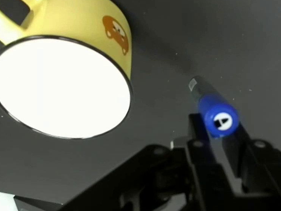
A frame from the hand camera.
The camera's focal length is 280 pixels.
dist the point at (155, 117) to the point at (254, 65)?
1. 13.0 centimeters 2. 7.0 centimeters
1
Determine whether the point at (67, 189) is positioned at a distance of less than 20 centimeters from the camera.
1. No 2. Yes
1
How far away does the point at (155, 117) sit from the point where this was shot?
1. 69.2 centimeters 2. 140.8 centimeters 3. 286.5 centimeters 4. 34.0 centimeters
4
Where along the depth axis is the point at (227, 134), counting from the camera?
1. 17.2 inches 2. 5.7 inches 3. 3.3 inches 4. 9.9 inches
2
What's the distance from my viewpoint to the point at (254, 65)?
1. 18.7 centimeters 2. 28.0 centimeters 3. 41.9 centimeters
2
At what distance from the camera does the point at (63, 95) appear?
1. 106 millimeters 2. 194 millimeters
2
